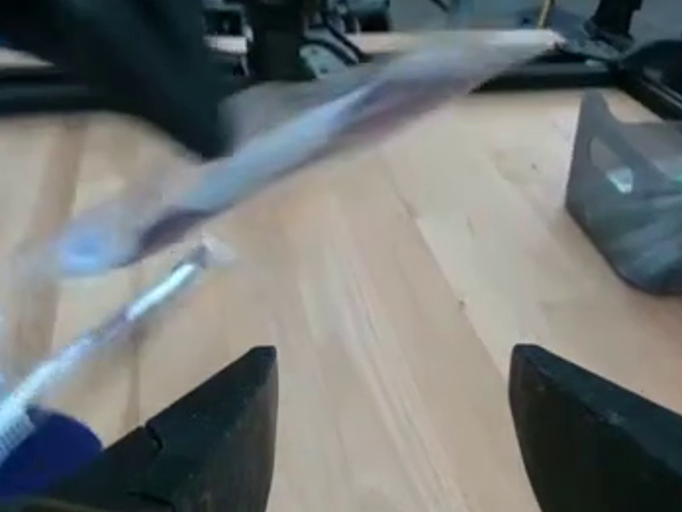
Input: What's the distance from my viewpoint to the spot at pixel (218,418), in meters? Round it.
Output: roughly 0.08 meters
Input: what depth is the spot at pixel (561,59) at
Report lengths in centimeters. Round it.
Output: roughly 69 centimeters
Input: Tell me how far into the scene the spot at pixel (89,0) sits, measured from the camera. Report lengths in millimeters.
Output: roughly 124 millimeters
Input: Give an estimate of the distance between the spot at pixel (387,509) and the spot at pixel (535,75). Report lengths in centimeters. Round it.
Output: roughly 52 centimeters
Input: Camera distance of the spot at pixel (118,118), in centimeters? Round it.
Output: roughly 55 centimeters
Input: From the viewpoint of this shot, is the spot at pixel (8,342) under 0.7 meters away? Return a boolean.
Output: true
